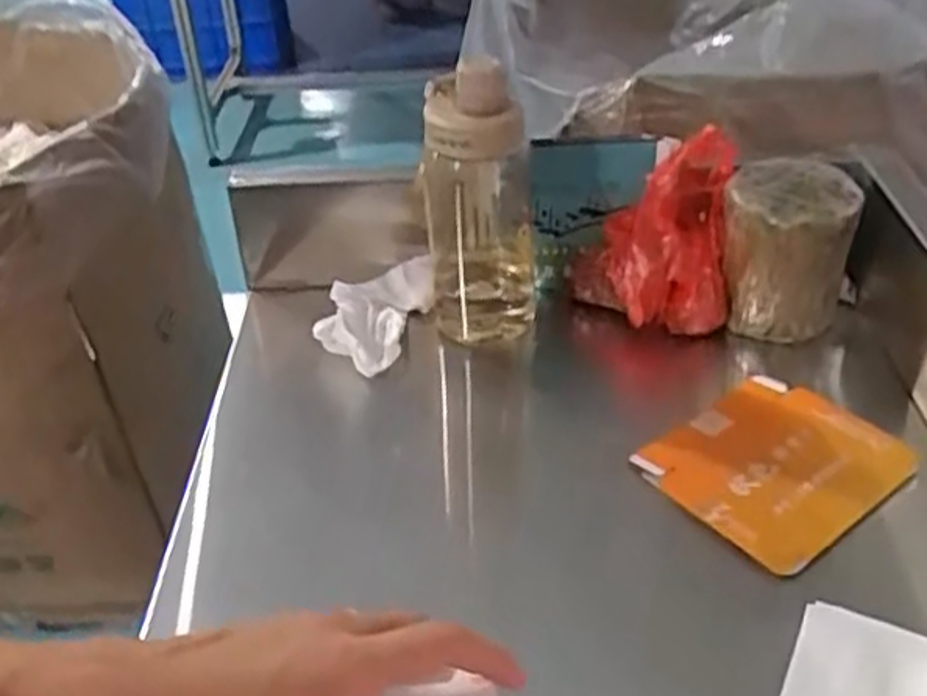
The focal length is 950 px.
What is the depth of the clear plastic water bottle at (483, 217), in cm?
71.4
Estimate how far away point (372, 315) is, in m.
0.721
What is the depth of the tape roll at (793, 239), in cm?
71.5
